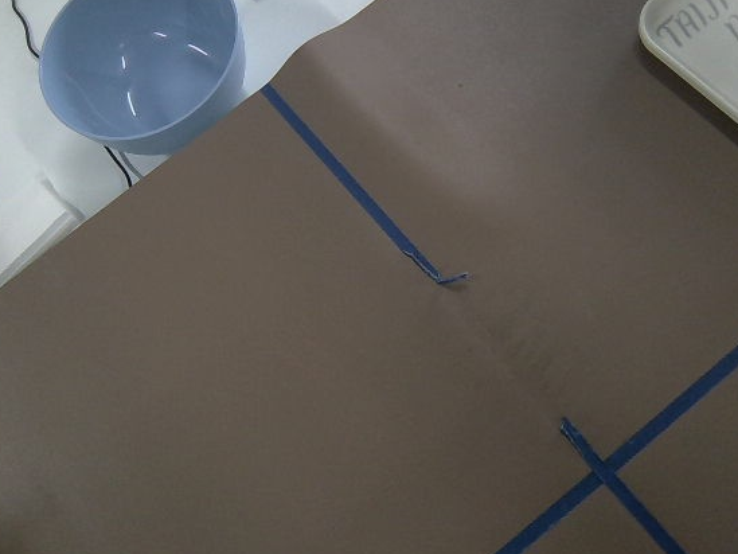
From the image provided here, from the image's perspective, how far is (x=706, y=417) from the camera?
41.1cm

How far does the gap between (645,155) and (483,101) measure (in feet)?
0.428

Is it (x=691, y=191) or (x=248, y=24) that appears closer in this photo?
(x=691, y=191)

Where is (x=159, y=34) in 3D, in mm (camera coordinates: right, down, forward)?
(-214, -247, 636)

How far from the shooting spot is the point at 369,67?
1.732 feet

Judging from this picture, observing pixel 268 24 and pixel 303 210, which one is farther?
pixel 268 24

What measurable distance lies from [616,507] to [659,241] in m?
0.186

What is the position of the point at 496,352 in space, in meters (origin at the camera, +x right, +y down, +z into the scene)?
(0.090, 0.054, 0.444)

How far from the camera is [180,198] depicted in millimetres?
519

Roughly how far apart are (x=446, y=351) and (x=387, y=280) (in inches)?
2.74

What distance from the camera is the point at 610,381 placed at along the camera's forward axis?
16.79 inches

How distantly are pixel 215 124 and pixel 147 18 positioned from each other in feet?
0.609

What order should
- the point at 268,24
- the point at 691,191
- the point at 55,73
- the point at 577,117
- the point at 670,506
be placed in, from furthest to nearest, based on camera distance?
the point at 268,24
the point at 55,73
the point at 577,117
the point at 691,191
the point at 670,506

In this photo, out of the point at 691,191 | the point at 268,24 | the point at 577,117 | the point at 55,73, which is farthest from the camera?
the point at 268,24

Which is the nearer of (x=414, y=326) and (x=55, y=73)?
(x=414, y=326)

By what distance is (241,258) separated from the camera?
19.49 inches

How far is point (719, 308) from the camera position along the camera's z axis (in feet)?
1.407

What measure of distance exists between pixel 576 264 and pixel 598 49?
0.599ft

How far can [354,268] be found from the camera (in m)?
0.478

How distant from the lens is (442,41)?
524mm

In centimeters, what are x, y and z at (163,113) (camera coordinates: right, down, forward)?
(-20.7, -16.5, 62.9)

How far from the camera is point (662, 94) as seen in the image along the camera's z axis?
18.91 inches

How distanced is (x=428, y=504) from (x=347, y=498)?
0.182ft
